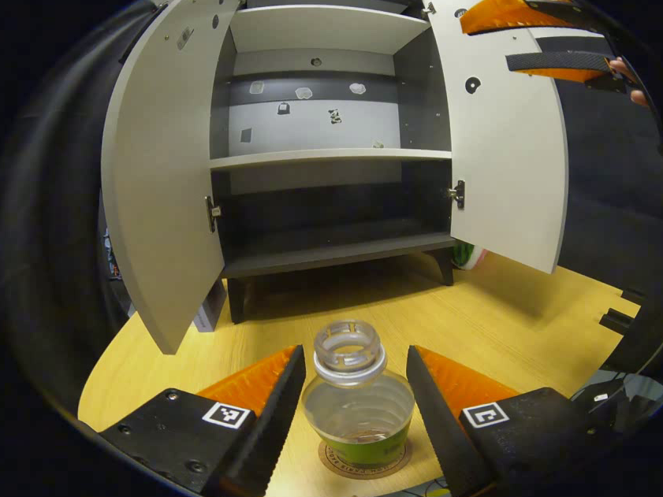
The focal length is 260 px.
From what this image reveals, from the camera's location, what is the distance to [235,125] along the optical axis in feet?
1.757

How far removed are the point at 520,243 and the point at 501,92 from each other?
0.280 metres

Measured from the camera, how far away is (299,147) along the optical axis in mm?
599

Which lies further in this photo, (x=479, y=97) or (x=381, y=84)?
(x=381, y=84)

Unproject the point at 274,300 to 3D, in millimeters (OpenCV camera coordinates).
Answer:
(-127, 131, 538)

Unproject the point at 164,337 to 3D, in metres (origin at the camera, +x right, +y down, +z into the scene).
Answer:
(-0.147, 0.088, 0.171)

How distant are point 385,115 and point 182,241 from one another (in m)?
0.652

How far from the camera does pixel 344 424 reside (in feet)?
0.375

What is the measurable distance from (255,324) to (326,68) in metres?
0.752

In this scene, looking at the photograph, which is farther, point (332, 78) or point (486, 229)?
point (332, 78)

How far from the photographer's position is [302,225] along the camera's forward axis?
639 mm

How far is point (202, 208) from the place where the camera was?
322mm

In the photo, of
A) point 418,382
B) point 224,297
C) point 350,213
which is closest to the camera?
point 418,382

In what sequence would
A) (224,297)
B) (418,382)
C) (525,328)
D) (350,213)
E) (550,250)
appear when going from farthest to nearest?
(350,213) > (224,297) > (525,328) > (550,250) > (418,382)

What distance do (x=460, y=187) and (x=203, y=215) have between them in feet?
1.455

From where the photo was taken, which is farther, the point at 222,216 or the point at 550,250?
the point at 222,216

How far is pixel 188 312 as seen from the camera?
23.4 centimetres

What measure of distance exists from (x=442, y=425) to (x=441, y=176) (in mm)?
519

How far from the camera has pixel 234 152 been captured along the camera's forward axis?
1.842 feet

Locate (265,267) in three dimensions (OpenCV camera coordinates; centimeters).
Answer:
(-11.4, 3.7, 42.1)

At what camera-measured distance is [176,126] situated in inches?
8.27

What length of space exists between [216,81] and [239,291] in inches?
19.06

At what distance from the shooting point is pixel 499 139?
0.297 m
